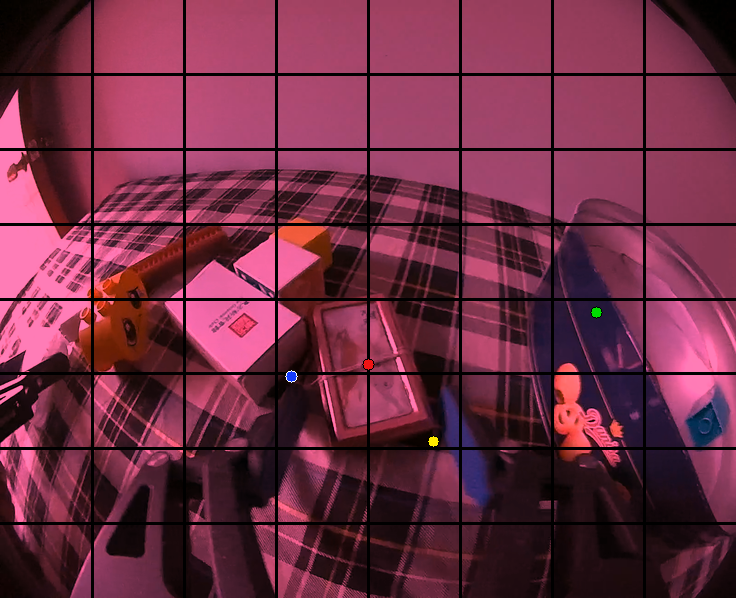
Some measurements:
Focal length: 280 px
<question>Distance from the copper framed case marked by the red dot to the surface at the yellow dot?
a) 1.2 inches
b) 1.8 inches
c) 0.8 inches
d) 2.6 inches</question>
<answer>b</answer>
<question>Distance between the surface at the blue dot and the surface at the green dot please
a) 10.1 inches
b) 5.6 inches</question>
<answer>b</answer>
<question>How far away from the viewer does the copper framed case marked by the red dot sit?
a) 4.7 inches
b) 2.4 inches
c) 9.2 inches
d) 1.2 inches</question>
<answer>a</answer>
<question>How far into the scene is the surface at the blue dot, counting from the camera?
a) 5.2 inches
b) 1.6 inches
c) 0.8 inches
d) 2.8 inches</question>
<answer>a</answer>
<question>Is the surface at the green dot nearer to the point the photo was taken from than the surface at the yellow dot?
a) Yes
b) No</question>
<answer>a</answer>
